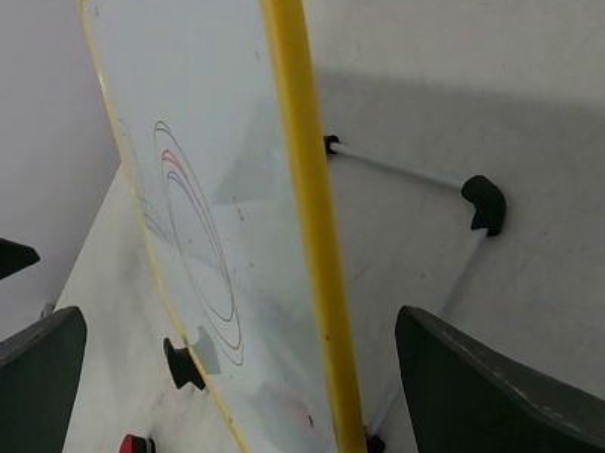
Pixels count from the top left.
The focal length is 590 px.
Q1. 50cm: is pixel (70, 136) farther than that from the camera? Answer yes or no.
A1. yes

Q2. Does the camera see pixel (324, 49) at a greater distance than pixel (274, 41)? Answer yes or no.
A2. yes

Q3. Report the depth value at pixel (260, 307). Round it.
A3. The distance from the camera to pixel (260, 307) is 16cm.

